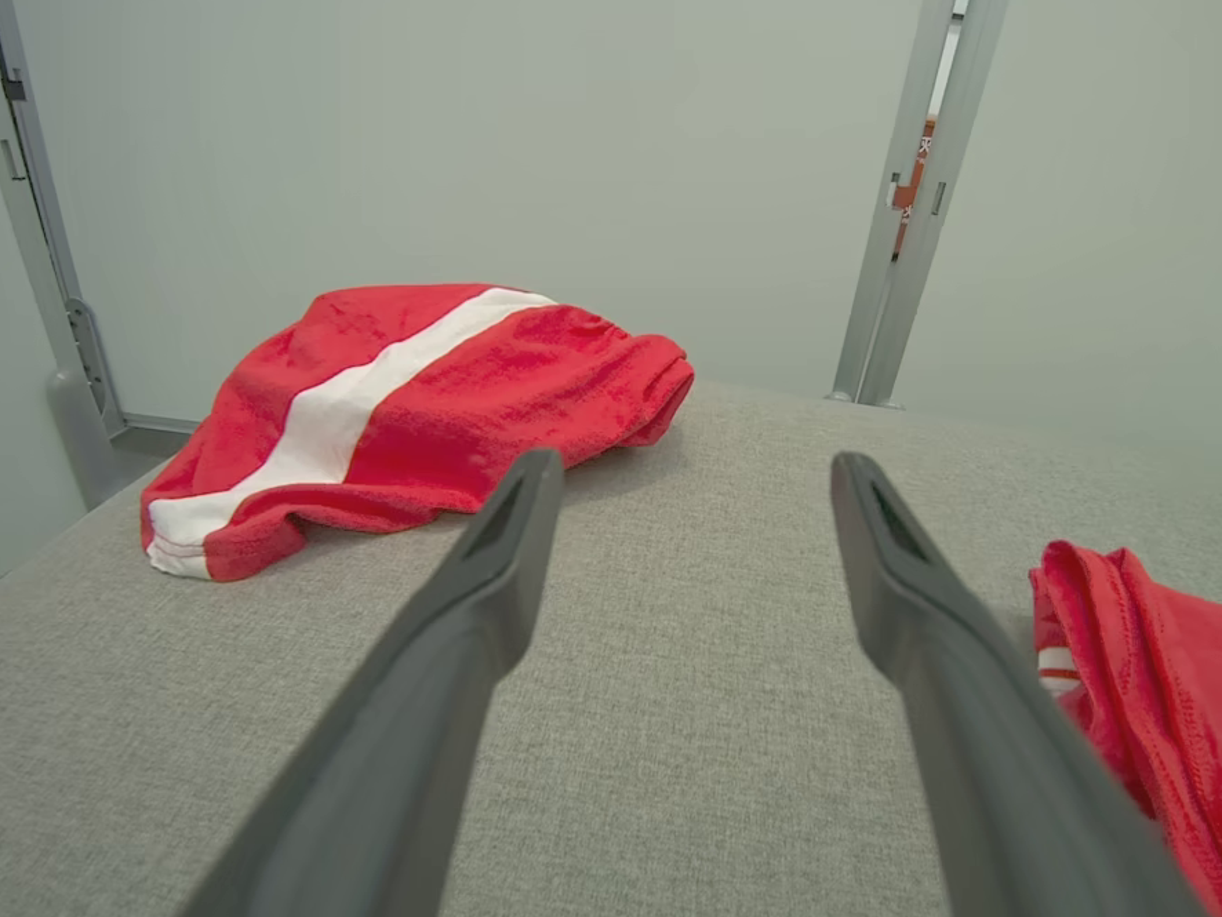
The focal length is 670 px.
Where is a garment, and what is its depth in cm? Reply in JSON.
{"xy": [382, 407], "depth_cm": 30.9}
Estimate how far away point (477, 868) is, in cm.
19.7
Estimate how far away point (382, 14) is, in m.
0.693
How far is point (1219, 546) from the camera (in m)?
0.372
